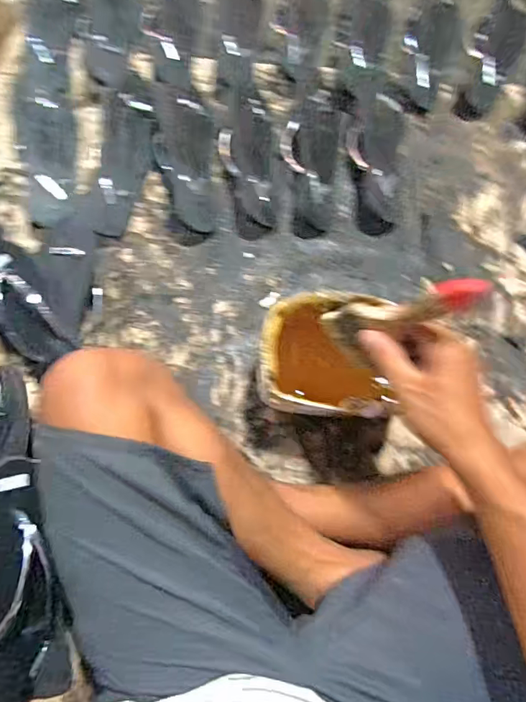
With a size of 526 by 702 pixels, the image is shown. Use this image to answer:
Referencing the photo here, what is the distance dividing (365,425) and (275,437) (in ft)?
0.404

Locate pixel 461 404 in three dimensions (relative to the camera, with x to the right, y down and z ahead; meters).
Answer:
(0.156, 0.042, 0.364)

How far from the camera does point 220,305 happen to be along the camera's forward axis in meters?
0.667

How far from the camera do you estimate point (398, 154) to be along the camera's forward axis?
2.279 ft

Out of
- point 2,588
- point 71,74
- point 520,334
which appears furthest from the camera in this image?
point 71,74

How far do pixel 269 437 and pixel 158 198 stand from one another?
1.293 ft

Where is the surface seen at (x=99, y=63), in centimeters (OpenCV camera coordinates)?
(-25.2, -44.3, 71.7)

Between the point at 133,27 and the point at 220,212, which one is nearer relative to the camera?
the point at 220,212

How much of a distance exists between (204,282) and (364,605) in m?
0.451

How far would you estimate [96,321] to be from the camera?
66.4 centimetres

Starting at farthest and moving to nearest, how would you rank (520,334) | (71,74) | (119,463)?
(71,74) > (520,334) > (119,463)

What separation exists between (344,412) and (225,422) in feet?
0.616

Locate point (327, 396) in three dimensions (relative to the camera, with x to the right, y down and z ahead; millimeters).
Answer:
(74, 52, 527)

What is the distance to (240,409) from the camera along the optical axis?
63.7 centimetres

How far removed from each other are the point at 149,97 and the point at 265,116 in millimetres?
173

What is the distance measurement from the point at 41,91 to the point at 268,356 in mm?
523

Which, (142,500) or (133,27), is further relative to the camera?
(133,27)

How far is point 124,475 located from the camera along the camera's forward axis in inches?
16.33

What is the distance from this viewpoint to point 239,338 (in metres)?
0.654

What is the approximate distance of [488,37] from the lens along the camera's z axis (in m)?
0.764

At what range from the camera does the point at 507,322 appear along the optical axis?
25.94 inches

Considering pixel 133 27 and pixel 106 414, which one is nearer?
pixel 106 414

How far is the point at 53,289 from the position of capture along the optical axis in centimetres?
64.2
